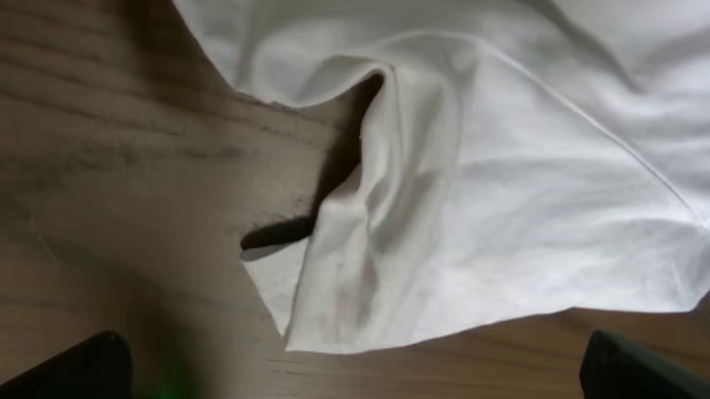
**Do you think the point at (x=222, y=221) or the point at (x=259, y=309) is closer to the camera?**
The point at (x=222, y=221).

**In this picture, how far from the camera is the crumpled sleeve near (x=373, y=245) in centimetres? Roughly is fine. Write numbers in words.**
Sixteen centimetres.

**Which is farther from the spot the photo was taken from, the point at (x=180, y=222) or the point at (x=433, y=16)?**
The point at (x=180, y=222).

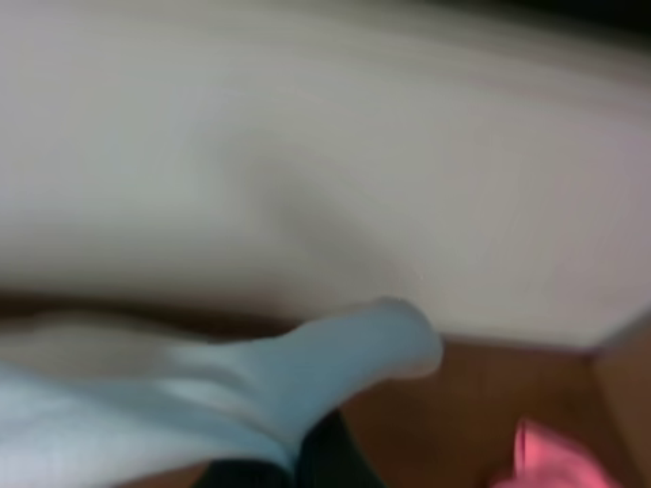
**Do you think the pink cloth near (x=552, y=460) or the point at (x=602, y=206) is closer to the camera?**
The point at (x=602, y=206).

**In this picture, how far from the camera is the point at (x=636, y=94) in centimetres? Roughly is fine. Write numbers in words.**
Thirty-five centimetres.

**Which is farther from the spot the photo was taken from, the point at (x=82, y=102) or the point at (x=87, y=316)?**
The point at (x=87, y=316).

